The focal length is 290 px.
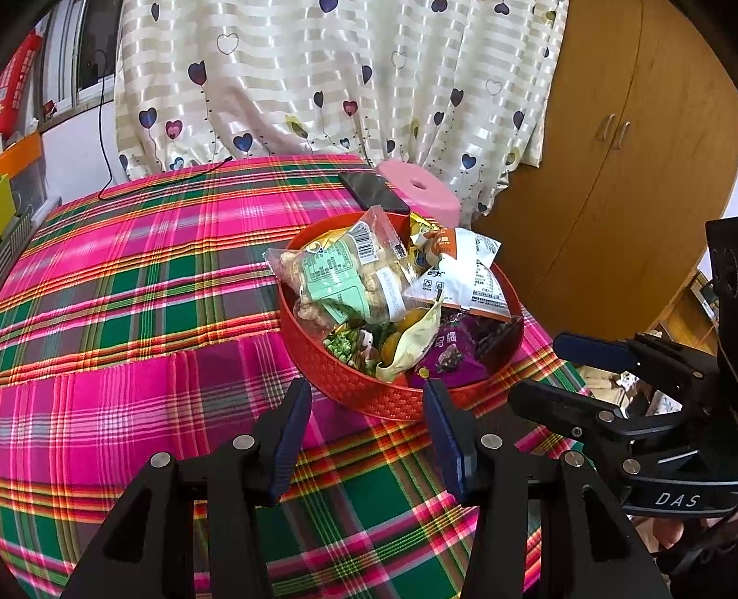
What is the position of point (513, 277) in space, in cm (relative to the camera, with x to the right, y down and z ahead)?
(54.6, -8.6, 100.4)

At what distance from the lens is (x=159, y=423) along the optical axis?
0.158m

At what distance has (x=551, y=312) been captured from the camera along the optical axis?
87.9cm

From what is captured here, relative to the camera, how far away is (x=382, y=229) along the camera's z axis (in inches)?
8.04

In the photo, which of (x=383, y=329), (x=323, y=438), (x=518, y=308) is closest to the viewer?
(x=323, y=438)

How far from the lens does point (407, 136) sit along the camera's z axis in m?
0.765

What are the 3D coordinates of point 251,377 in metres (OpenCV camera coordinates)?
(-0.090, 0.060, 0.206)

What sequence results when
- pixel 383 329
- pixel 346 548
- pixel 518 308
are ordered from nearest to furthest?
pixel 346 548
pixel 383 329
pixel 518 308

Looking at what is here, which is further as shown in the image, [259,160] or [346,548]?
[259,160]

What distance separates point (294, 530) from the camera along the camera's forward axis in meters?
0.133

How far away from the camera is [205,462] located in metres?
0.067

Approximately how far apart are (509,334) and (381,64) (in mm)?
746

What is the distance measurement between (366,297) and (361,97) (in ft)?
2.335

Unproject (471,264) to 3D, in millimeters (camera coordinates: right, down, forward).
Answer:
(78, -27, 210)

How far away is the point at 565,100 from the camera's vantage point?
611 millimetres

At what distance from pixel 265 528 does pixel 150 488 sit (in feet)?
0.402

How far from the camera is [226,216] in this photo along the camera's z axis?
36.1 centimetres

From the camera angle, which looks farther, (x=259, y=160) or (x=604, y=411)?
(x=259, y=160)

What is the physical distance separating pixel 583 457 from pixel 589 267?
92.3 centimetres

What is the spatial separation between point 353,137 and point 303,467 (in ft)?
2.626

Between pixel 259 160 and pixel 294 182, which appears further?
pixel 259 160

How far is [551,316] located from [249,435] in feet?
3.457

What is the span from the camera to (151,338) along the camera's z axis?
0.206m
